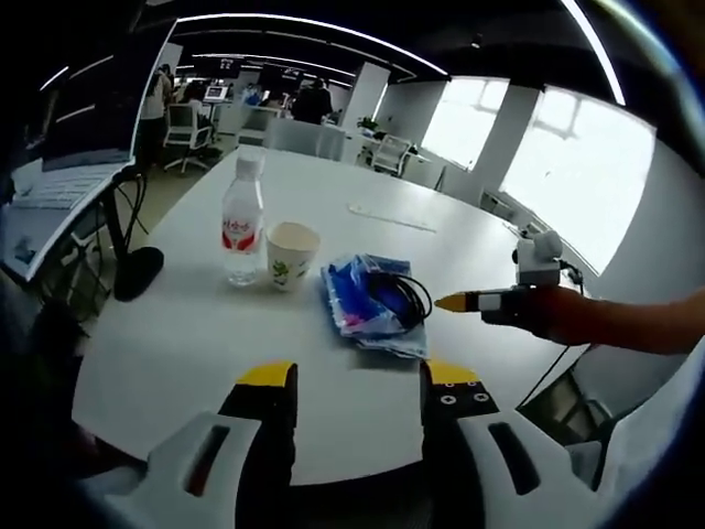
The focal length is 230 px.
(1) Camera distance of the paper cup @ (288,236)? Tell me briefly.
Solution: In camera coordinates, the paper cup @ (288,236) has a depth of 0.311 m.
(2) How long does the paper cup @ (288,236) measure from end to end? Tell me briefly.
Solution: The estimated length of the paper cup @ (288,236) is 0.094 m.
